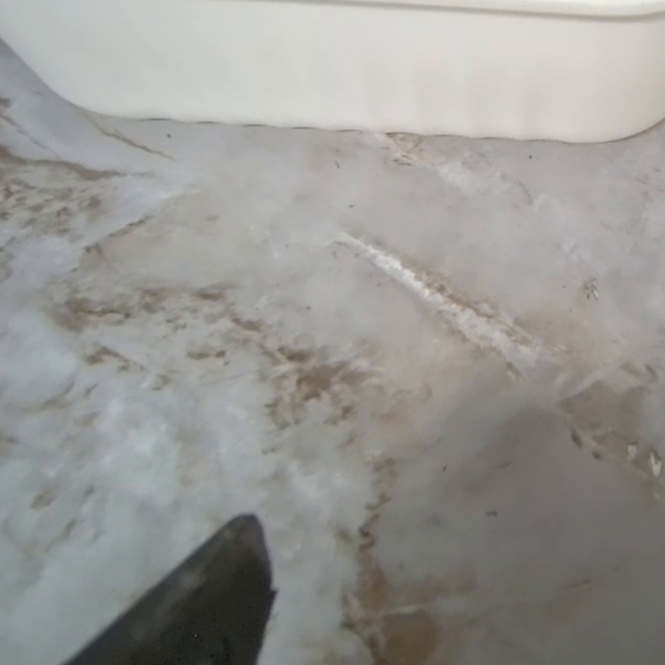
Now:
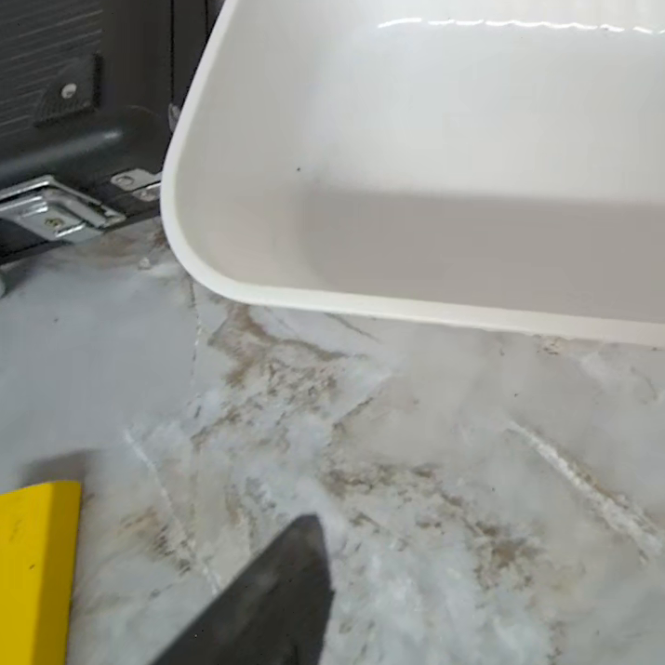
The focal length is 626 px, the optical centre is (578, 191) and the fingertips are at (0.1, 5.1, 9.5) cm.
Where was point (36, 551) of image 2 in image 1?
out of view
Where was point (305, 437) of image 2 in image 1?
[38, 264]
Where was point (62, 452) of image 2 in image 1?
out of view
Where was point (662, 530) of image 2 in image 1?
[538, 339]
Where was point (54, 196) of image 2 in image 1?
out of view
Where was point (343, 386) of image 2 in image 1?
[110, 205]
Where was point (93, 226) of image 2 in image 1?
out of view
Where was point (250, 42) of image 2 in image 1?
out of view
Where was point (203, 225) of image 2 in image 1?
out of view
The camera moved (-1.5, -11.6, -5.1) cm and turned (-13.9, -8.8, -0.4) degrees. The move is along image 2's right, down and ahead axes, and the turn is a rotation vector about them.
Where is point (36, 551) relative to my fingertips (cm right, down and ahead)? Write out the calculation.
Match in image 1: out of view, so can't triangulate
Depth by eye ≈ 22.3 cm
Right of the camera ≈ -19.3 cm
Down from the camera ≈ 12.0 cm
Offset = (right, down, depth) - fingertips = (-19.3, 12.0, 22.3) - (0.1, 5.1, 9.5) = (-19.4, 6.9, 12.8) cm
Would closing now pinch that exact spot? no
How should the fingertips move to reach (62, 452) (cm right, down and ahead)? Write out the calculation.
Match in image 1: out of view, so can't triangulate
Depth by eye ≈ 25.1 cm
Right of the camera ≈ -20.7 cm
Down from the camera ≈ 9.8 cm
Offset = (right, down, depth) - fingertips = (-20.7, 9.8, 25.1) - (0.1, 5.1, 9.5) = (-20.8, 4.7, 15.6) cm
Would closing now pinch that exact spot? no
